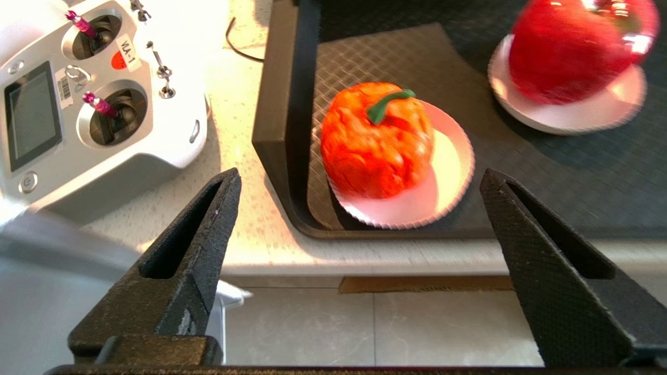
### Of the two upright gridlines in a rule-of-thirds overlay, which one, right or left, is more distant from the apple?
Left.

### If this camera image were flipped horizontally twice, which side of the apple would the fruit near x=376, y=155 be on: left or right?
Left.

